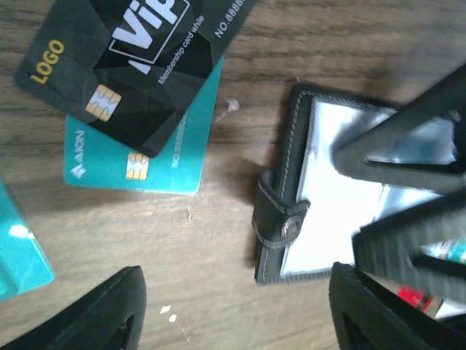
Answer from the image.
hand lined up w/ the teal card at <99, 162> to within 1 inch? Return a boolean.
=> false
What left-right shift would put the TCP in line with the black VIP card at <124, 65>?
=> 1.6 inches left
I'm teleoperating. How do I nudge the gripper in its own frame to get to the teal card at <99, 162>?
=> 2.1 inches left, then 1.2 inches up, then 1.3 inches forward
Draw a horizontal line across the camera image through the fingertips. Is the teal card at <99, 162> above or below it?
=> above
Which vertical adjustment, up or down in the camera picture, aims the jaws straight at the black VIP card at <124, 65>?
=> up
